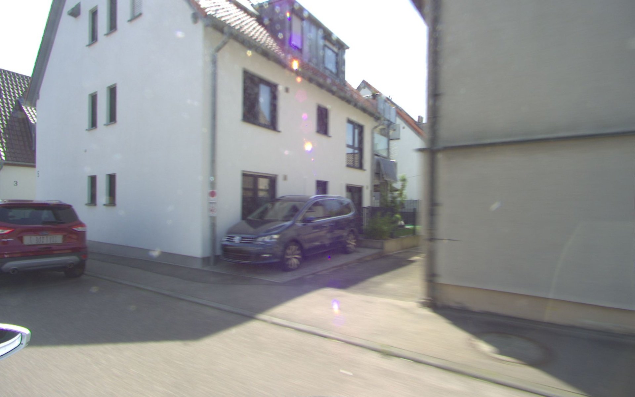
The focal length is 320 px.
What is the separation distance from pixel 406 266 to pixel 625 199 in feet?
18.3

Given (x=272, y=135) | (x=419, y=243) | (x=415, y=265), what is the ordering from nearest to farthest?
1. (x=415, y=265)
2. (x=272, y=135)
3. (x=419, y=243)

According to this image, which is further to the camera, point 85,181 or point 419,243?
point 419,243

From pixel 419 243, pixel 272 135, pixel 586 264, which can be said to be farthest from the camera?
pixel 419 243

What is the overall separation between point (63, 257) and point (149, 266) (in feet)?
6.51

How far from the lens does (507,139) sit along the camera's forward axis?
13.9 ft

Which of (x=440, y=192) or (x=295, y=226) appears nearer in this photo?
(x=440, y=192)

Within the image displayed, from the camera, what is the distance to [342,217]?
938 cm

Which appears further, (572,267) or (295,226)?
(295,226)

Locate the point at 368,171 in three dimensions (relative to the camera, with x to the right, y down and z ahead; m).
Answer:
(2.47, -1.54, 15.73)

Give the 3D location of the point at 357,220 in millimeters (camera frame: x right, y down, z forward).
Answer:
(1243, 476, 10295)

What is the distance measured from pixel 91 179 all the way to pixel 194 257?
6.45 meters

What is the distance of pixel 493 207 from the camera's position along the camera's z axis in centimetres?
428

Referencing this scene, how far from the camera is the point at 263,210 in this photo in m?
8.79

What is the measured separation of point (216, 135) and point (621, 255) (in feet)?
25.2

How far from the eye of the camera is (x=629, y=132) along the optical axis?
142 inches

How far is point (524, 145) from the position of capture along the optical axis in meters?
4.10

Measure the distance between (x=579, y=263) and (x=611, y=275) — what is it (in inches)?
11.5

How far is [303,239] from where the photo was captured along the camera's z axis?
7633mm

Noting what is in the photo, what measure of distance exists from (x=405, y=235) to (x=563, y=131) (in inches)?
375

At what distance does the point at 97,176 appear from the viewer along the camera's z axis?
1152 centimetres

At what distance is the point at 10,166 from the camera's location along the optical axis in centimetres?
1722

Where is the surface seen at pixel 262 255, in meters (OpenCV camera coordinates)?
(-1.18, 1.06, 6.95)
